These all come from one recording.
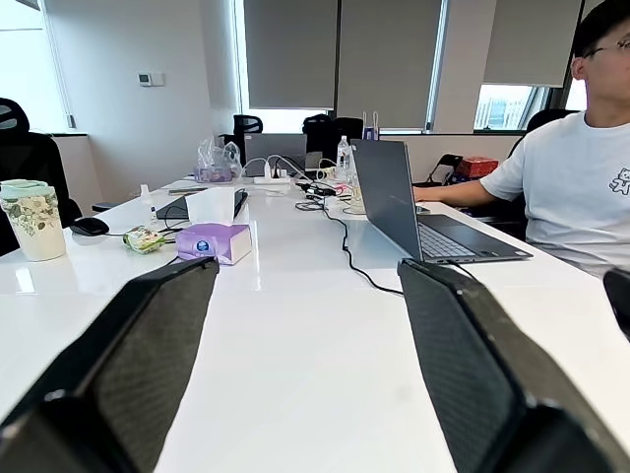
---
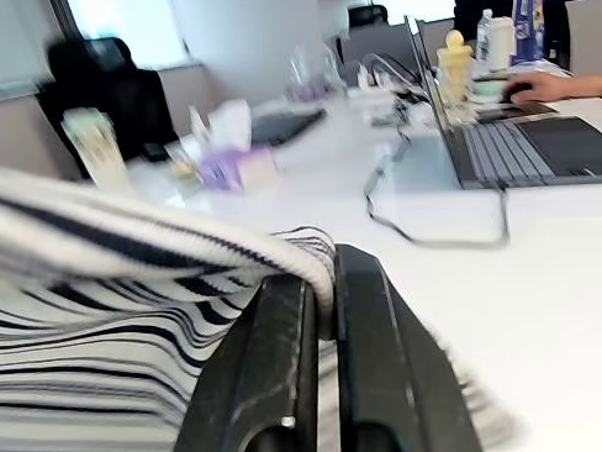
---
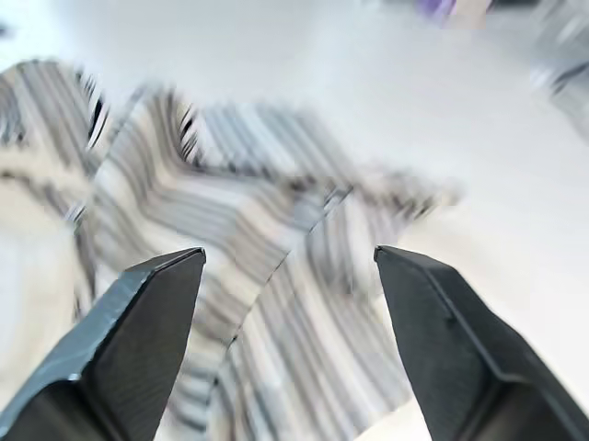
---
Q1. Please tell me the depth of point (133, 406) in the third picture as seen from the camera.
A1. 2.4 in

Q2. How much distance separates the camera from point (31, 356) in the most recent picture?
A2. 5.7 in

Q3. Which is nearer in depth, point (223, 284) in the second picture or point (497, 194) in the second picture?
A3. point (223, 284) in the second picture

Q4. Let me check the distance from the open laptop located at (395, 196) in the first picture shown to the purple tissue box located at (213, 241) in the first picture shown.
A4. 15.4 in

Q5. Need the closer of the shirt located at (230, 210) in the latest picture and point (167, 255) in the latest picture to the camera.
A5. point (167, 255) in the latest picture

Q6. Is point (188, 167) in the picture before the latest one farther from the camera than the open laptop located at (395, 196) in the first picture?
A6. yes

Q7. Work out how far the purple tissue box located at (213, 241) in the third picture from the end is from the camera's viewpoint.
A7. 23.8 in

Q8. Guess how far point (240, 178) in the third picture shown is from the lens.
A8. 9.4 in

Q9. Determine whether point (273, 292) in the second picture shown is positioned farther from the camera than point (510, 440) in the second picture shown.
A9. no

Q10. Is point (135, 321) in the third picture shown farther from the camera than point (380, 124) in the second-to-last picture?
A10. no

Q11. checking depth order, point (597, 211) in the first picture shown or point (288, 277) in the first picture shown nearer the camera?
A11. point (288, 277) in the first picture shown

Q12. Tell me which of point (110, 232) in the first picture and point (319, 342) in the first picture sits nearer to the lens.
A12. point (319, 342) in the first picture

